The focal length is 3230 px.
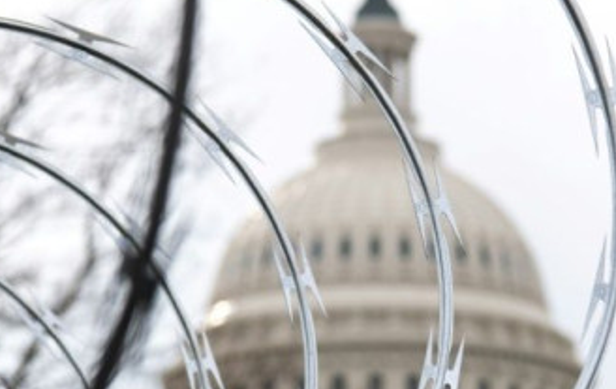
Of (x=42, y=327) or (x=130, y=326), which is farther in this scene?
(x=42, y=327)

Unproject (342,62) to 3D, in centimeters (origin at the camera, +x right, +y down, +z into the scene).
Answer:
(9, -34, 842)

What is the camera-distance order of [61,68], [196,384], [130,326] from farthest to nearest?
1. [61,68]
2. [196,384]
3. [130,326]

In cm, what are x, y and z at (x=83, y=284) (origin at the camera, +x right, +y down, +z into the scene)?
(-202, 81, 2896)

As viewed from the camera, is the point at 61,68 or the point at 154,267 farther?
the point at 61,68

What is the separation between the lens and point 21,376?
2624cm

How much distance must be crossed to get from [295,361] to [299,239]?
47936 millimetres

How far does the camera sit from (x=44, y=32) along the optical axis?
773 centimetres

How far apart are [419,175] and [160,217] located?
463cm

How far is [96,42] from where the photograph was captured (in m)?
8.15

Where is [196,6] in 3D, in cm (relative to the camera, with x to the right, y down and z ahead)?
(-13, -21, 365)

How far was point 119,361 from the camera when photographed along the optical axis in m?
3.76

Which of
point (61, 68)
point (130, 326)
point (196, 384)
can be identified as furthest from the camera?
point (61, 68)

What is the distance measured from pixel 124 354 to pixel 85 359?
32.2 ft

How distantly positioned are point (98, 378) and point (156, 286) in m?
0.15

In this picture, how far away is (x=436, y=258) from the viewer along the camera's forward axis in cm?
805

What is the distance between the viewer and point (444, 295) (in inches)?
299

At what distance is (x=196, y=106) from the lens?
9069 mm

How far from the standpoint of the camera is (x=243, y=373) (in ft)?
125

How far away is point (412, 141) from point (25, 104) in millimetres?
21288

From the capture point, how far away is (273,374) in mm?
41244

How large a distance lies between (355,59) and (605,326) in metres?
1.34
